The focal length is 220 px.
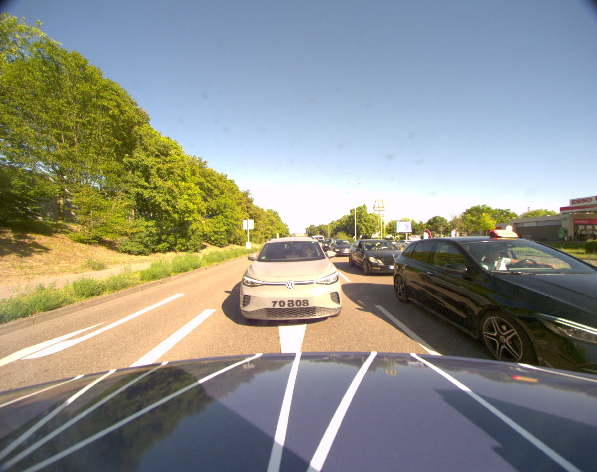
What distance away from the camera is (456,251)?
11.7 ft

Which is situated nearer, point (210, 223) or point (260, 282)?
point (260, 282)

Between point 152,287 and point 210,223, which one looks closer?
point 152,287

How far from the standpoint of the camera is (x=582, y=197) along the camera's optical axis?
2738cm

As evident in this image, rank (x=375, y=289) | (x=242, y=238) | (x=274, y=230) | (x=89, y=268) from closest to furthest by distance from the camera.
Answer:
1. (x=375, y=289)
2. (x=89, y=268)
3. (x=242, y=238)
4. (x=274, y=230)

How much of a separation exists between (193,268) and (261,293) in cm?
918

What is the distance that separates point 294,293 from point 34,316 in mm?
5595

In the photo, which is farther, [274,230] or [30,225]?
[274,230]

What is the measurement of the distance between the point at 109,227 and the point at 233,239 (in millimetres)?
18582

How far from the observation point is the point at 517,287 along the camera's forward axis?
8.99ft

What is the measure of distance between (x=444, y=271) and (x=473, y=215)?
80.0m

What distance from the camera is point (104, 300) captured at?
626cm

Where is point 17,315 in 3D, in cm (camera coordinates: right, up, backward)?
(-552, -157, -434)

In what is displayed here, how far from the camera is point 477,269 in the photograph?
13.8 ft

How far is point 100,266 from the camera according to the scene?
10935mm

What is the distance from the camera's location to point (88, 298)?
5.81 m

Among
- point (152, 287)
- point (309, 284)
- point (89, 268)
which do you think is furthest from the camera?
point (89, 268)

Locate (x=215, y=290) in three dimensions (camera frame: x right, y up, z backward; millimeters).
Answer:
(-2916, -1912, -7801)

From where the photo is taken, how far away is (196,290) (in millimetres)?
7884

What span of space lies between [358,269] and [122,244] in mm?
14320

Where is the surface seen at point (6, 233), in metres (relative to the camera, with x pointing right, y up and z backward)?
(-13.96, 0.11, -10.67)

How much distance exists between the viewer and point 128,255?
14.5 m

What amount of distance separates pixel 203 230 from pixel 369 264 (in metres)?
17.6
